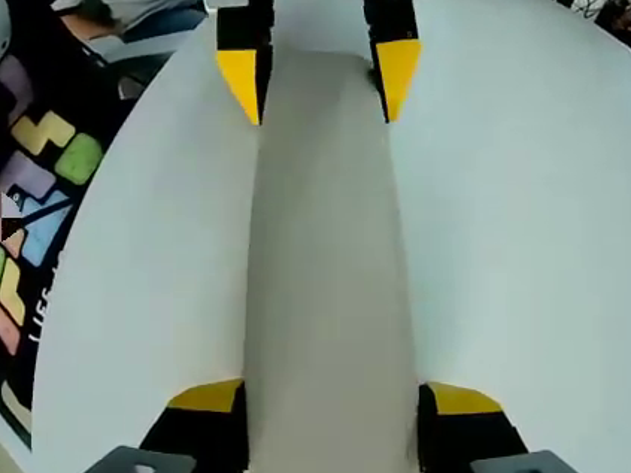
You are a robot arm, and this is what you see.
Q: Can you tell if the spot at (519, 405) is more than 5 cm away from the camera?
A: yes
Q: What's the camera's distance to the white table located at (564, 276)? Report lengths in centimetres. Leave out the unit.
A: 13.0
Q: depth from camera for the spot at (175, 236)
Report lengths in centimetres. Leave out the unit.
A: 14.7
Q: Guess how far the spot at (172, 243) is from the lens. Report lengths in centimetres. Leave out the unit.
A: 14.5
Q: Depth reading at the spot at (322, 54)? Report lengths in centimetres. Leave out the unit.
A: 15.4
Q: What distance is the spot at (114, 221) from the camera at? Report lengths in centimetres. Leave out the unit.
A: 15.2
